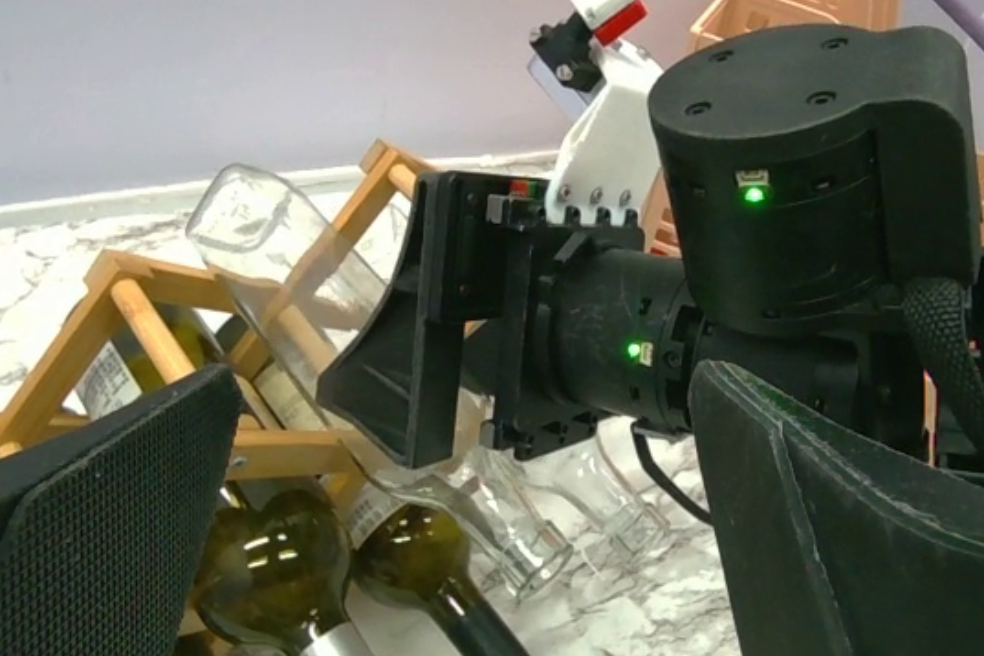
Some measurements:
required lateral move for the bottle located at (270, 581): left
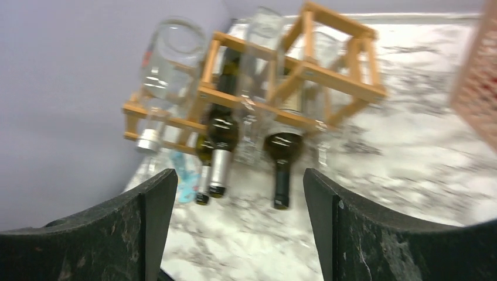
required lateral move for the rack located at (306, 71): right
